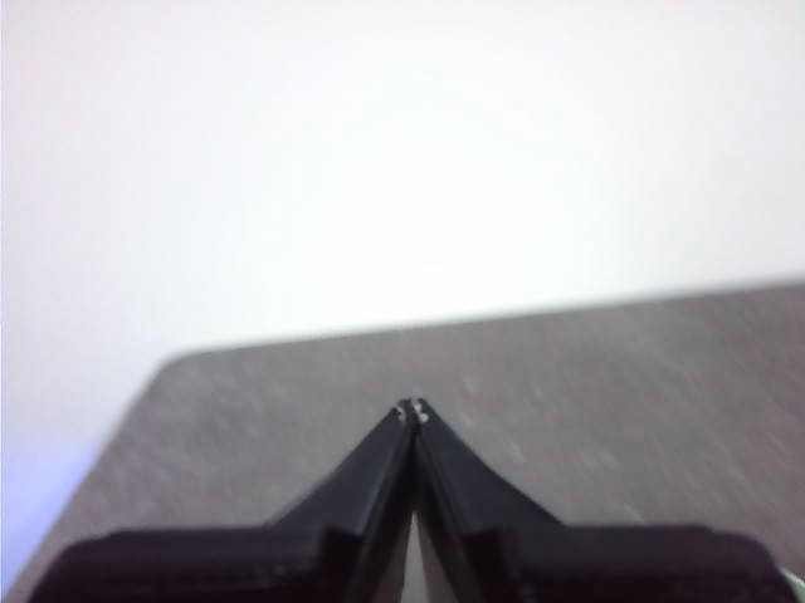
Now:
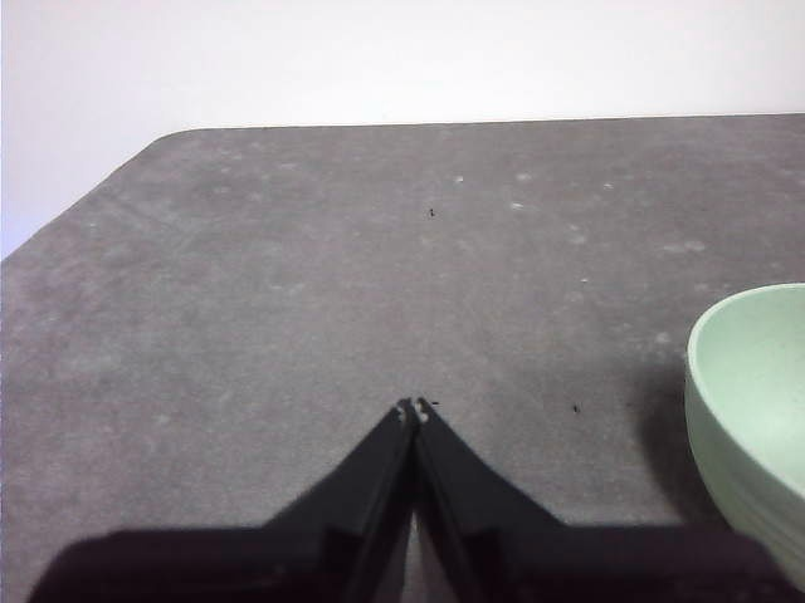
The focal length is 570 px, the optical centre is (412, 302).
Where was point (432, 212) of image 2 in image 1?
hidden
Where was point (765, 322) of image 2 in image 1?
hidden
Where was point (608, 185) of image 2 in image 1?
[537, 390]
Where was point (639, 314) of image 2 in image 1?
hidden
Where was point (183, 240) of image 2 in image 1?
[194, 481]
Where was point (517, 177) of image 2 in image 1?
[465, 385]
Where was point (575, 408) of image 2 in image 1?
out of view
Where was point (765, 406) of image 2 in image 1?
out of view
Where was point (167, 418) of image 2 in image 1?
out of view
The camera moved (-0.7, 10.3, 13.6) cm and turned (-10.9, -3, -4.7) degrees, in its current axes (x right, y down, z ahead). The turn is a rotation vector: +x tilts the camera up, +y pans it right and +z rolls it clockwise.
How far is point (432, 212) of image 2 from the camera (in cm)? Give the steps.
Match in image 1: hidden, so can't triangulate
Depth by eye ≈ 51.8 cm
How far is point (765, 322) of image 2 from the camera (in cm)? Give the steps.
Match in image 1: hidden, so can't triangulate
Depth by eye ≈ 25.8 cm
